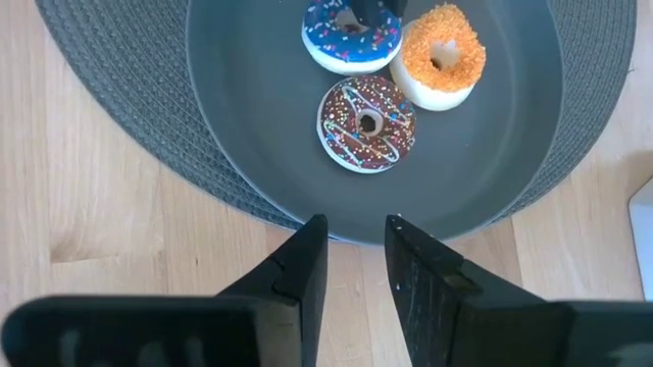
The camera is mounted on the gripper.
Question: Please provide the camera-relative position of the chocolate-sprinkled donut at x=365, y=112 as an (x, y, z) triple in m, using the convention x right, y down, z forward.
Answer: [0.020, -0.036, 0.165]

